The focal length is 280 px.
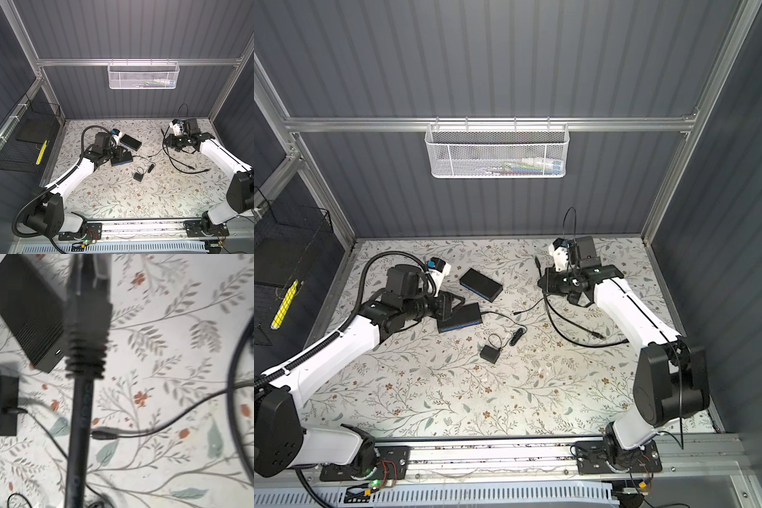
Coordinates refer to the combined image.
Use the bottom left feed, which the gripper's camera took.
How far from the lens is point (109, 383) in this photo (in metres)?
0.285

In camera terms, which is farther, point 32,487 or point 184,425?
point 32,487

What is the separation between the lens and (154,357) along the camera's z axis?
10.78 inches

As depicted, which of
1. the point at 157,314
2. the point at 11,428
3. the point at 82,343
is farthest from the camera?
the point at 11,428

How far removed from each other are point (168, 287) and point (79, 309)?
21.6cm

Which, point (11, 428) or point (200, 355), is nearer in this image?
point (200, 355)

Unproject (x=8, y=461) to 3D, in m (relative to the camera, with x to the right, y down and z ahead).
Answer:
(-0.141, 0.090, 0.312)

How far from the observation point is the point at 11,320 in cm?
30.5

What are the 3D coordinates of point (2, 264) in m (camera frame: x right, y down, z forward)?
(-0.154, -0.135, 0.318)

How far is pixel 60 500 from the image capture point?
0.934ft

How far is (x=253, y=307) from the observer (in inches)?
9.98

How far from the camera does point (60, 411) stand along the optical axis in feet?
0.979

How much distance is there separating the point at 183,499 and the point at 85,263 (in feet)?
0.721

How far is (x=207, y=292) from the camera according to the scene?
266mm

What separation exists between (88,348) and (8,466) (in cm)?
28.5

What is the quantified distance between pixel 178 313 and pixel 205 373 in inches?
2.27

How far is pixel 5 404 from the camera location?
0.298 metres
